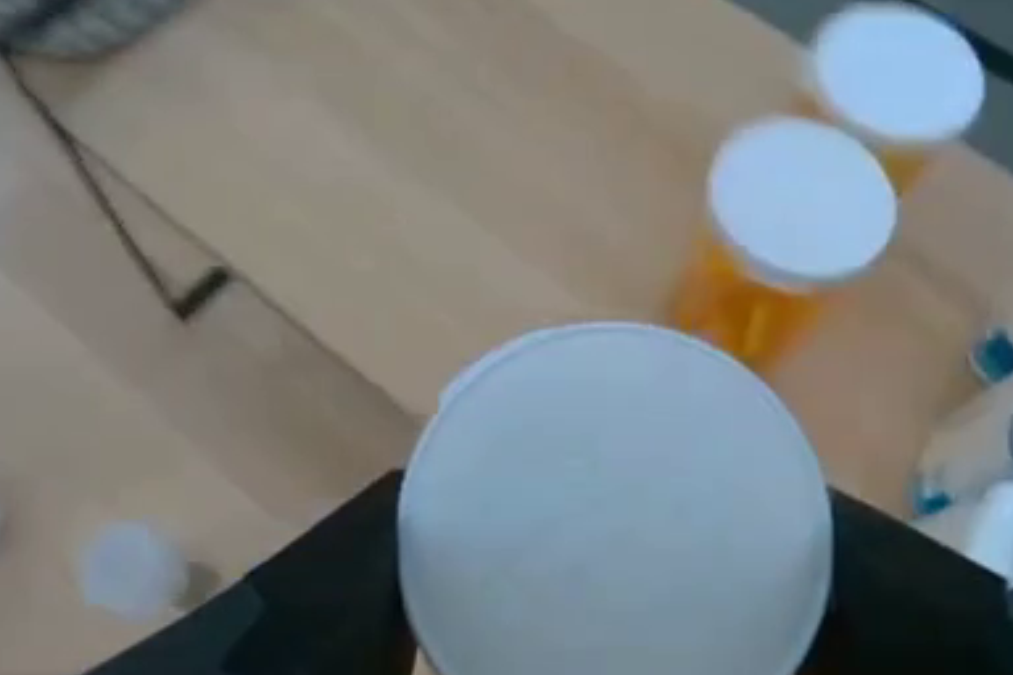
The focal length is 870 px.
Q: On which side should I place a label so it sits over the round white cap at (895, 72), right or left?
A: Right
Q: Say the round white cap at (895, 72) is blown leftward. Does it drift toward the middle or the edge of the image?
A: The middle
